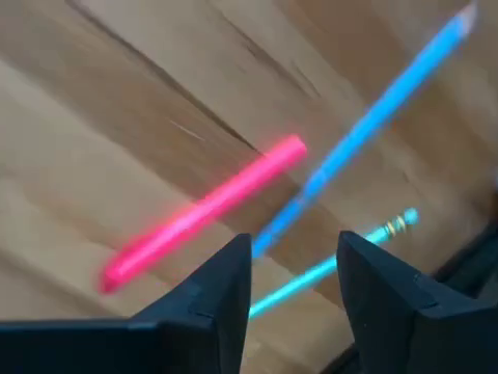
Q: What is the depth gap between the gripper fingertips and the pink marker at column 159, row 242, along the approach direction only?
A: 2.9 inches
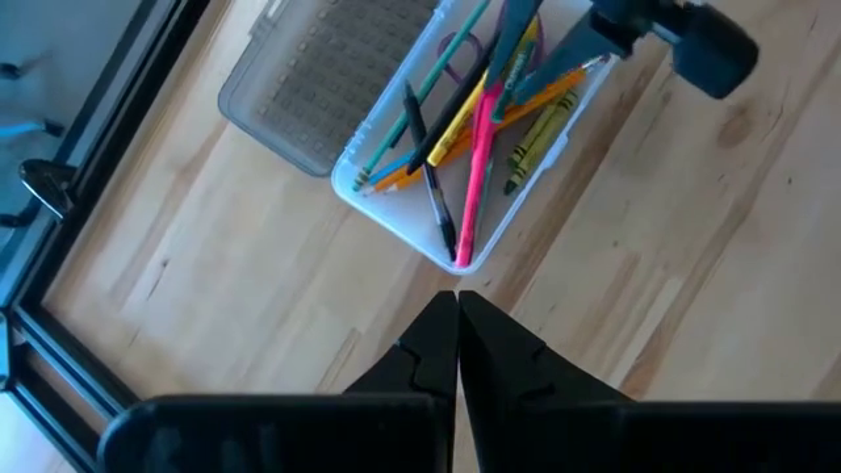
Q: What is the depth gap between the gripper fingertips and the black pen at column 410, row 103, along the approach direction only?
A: 9.7 inches
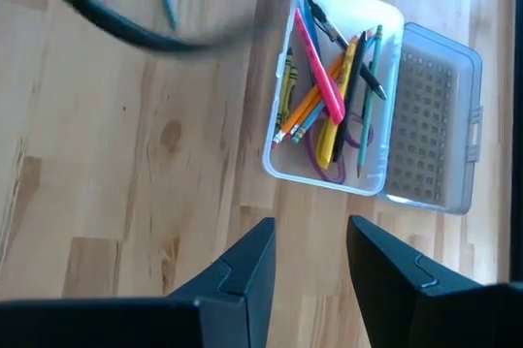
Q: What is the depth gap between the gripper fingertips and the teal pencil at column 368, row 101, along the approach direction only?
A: 10.7 inches
